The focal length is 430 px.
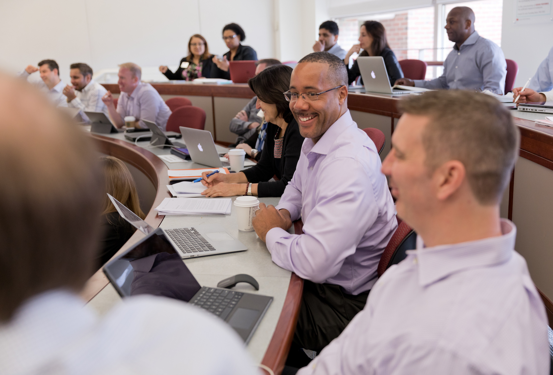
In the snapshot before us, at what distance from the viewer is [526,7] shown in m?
4.94

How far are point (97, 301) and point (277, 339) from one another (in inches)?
19.7

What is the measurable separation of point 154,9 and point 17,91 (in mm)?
8016

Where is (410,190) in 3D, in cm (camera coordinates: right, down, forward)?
(23, 0, 75)

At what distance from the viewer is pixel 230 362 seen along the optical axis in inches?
18.2

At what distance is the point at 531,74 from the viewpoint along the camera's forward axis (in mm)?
5160

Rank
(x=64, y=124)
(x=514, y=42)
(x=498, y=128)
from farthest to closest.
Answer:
(x=514, y=42), (x=498, y=128), (x=64, y=124)

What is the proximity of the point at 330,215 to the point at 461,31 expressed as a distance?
343cm

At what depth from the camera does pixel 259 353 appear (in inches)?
35.5

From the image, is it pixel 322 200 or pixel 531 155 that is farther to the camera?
pixel 531 155

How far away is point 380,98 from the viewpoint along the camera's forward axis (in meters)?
3.24

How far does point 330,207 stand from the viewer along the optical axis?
1264 millimetres

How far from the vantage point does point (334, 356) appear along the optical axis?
89 centimetres

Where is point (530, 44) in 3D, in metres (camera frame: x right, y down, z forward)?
(2.96, -1.67, 5.02)

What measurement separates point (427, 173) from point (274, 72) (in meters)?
1.63

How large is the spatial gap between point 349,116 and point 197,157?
4.57ft

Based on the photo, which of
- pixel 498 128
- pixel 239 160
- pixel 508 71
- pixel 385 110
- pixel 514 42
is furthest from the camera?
pixel 514 42

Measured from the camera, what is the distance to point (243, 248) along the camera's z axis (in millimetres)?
1428

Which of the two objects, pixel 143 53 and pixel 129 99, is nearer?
pixel 129 99

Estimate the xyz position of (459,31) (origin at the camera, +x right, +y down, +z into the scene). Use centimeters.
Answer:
(167, -142, 393)

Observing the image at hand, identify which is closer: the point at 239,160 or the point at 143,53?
the point at 239,160

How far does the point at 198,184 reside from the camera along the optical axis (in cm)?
222

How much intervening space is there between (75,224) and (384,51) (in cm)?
430
